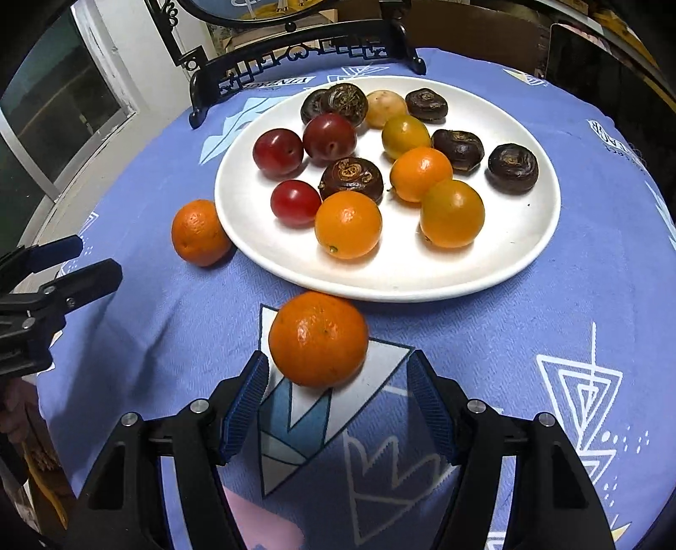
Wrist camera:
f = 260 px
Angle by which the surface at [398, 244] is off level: 2 deg
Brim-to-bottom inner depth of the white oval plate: 3 cm
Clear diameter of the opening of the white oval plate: 24 cm
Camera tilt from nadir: 30 deg
